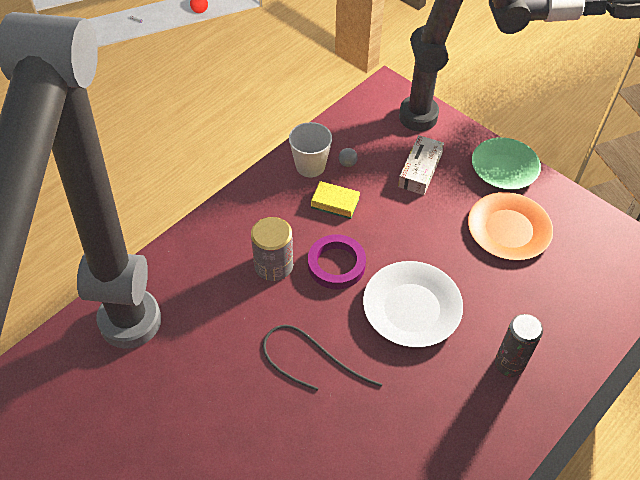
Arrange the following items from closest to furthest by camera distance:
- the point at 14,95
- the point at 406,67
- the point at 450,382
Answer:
the point at 14,95, the point at 450,382, the point at 406,67

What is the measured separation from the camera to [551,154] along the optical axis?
8.516 ft

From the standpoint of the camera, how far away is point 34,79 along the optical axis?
2.866 feet

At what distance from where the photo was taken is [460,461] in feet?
3.995

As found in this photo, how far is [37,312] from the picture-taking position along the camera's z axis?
221.8 centimetres

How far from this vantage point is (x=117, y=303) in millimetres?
1229

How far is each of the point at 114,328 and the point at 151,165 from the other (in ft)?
4.332

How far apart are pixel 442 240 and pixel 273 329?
1.249 ft

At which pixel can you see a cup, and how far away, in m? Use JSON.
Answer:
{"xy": [310, 142], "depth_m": 1.570}

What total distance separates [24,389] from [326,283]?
1.823 ft

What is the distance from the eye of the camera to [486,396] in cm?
128.3

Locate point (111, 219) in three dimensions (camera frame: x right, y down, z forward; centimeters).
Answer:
(-30.9, -3.0, 111.6)

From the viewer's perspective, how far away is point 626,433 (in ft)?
6.615

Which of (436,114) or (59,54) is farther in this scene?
(436,114)

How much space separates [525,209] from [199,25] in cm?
189.0

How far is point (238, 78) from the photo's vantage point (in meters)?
2.804

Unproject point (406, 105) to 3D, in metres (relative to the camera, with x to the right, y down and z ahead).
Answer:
(0.188, -0.293, 1.639)

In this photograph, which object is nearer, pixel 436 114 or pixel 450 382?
pixel 450 382
